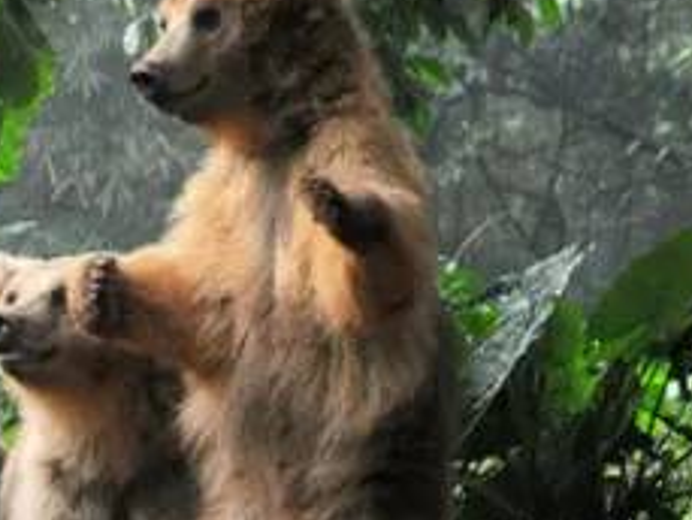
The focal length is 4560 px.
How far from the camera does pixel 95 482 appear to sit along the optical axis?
34.0 feet

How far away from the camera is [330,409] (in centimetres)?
960

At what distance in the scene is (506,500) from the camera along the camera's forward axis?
14.2m

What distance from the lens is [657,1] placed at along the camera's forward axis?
45.5m

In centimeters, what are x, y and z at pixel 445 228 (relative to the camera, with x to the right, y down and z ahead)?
(105, -34, 4819)

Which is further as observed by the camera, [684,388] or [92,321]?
[684,388]

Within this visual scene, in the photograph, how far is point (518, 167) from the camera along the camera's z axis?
4905 cm

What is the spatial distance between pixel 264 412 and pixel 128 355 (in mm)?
775

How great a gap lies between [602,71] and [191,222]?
38.6 m

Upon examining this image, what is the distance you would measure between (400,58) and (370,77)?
3.22 meters

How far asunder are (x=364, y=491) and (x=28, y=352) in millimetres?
950

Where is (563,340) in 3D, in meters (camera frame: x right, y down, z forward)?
(0.67, 0.25, 14.14)

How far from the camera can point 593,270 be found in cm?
4982

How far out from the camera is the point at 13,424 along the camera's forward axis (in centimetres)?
1386

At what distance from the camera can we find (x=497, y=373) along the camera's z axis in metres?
13.2

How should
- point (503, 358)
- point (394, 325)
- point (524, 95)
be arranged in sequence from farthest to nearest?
1. point (524, 95)
2. point (503, 358)
3. point (394, 325)

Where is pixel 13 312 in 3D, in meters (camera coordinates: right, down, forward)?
(-0.74, 0.12, 10.15)

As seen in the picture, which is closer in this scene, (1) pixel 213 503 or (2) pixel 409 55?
(1) pixel 213 503

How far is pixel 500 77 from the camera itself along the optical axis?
48390 millimetres

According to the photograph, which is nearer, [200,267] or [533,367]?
[200,267]

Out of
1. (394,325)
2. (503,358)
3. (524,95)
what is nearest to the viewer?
(394,325)

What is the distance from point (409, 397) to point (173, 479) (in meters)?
1.01

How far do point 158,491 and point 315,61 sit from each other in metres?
1.12
